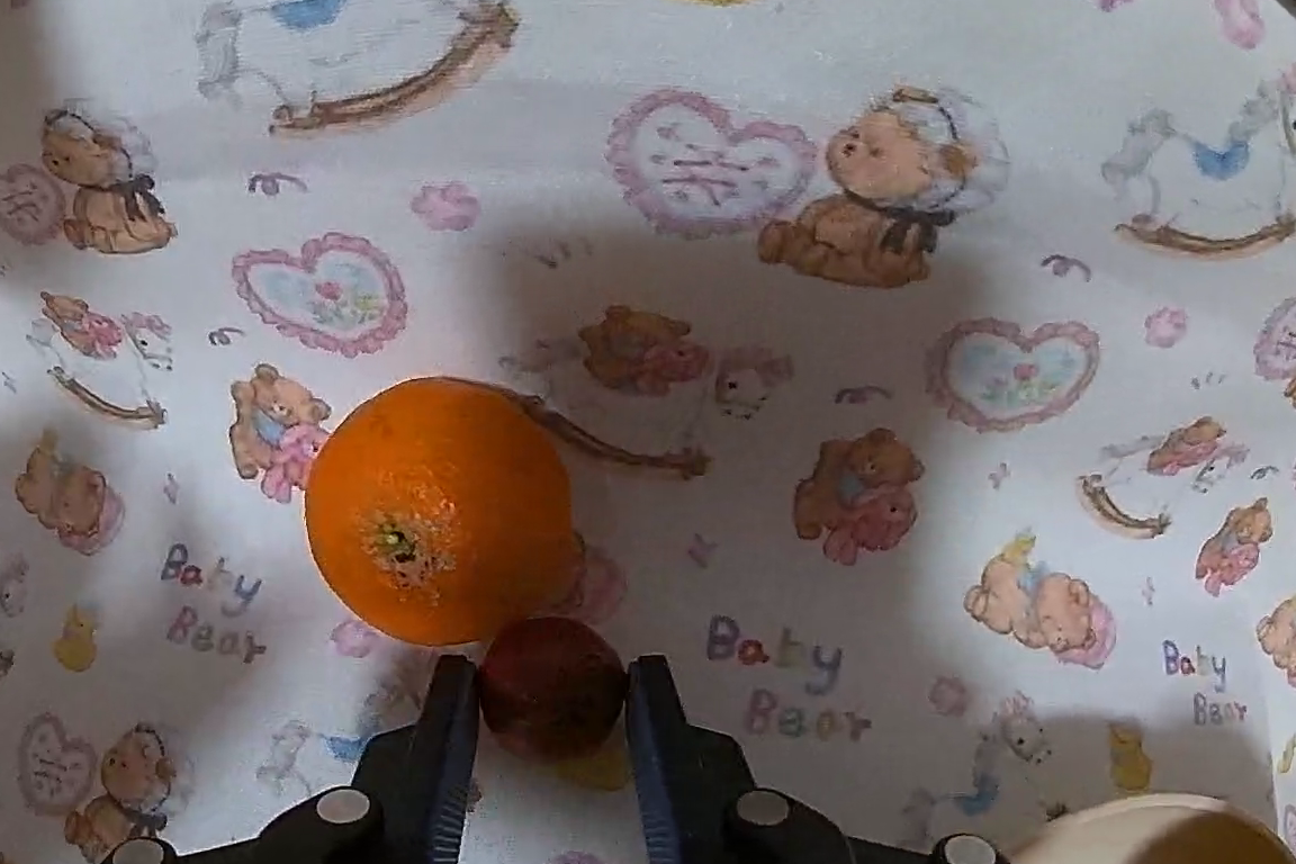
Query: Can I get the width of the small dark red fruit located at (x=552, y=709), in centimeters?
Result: 2.6 cm
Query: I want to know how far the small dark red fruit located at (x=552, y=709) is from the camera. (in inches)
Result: 4.5 in
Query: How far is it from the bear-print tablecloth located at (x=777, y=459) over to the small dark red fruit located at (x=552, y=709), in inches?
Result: 2.7 in
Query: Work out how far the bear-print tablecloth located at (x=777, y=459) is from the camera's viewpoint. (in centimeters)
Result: 13.9 cm
